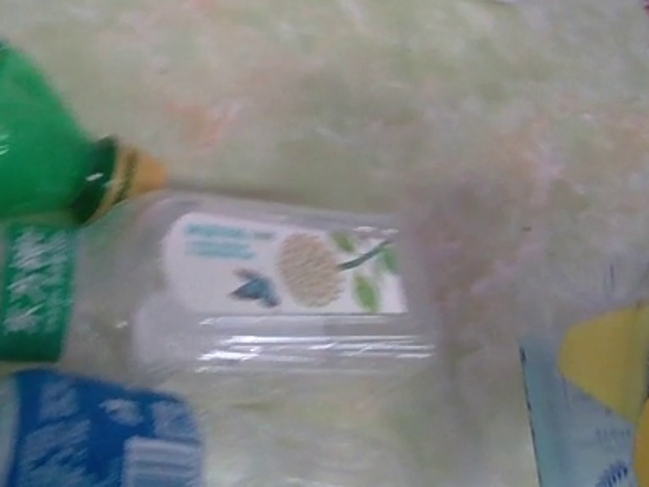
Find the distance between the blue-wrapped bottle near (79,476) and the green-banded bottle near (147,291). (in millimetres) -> ~51 mm.
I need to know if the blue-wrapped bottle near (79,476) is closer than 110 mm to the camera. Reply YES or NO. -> NO.
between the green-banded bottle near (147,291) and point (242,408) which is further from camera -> Point (242,408).
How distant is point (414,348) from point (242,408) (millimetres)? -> ~69 mm.
